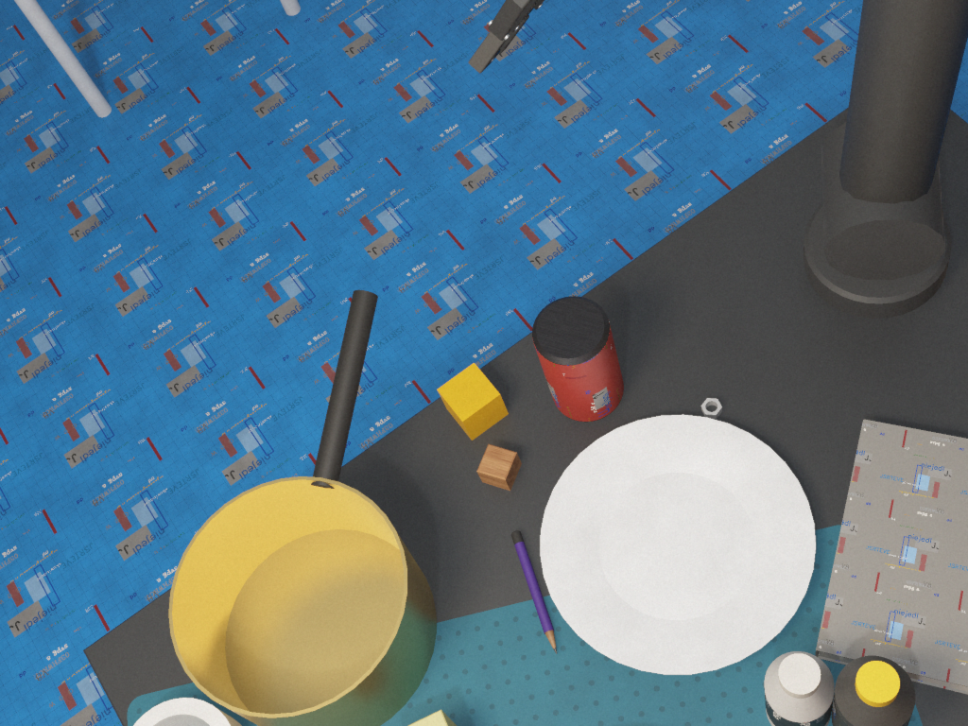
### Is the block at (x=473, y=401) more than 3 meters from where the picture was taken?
No

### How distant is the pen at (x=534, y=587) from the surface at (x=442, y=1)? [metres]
Approximately 1.46 meters

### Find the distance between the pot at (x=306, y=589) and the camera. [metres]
Approximately 1.20 meters

